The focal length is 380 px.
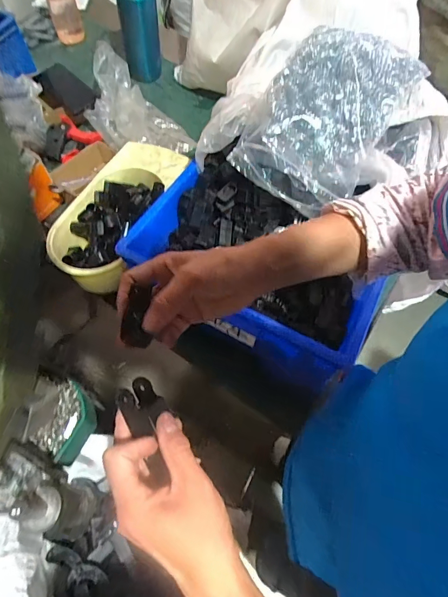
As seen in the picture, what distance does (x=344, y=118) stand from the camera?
0.474 metres

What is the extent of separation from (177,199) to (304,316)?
0.847 ft

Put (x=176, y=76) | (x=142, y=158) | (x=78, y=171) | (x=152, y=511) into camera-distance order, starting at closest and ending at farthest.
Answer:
(x=152, y=511) < (x=142, y=158) < (x=78, y=171) < (x=176, y=76)

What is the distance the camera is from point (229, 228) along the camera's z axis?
597 mm

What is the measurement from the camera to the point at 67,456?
1.450 feet

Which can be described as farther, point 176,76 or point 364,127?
point 176,76

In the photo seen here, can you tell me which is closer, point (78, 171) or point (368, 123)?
point (368, 123)

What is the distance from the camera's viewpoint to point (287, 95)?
47.2 cm

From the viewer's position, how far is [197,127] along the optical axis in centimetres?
90.4

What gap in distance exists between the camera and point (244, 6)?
2.325 feet

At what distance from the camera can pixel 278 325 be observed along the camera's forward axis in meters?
0.465

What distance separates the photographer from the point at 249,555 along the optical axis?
1.083 m

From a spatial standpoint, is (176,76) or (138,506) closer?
(138,506)

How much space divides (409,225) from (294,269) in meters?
0.108

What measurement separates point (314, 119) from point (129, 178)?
0.321m

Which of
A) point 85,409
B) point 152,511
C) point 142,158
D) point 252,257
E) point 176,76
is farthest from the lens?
point 176,76

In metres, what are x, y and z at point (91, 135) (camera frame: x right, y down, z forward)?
(-0.265, -0.325, 0.749)

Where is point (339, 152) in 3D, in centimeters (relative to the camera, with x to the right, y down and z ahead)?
(15.2, -19.2, 49.5)

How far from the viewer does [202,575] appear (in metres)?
0.253

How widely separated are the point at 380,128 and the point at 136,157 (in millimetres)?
382

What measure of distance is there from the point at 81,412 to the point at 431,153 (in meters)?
0.598

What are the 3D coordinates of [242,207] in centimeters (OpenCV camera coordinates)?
(2.8, -13.8, 57.3)

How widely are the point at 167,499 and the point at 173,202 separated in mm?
418
